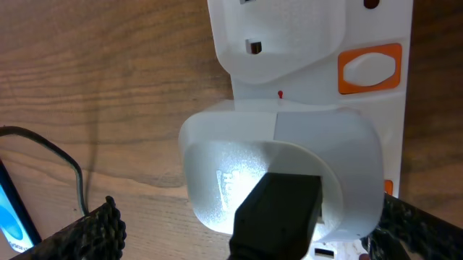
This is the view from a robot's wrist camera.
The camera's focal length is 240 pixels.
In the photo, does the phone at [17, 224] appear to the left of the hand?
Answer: yes
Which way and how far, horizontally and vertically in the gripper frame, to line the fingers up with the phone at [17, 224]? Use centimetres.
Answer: left by 26.6 cm, then down by 15.9 cm
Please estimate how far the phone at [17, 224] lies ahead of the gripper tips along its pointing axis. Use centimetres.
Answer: 14.2 cm
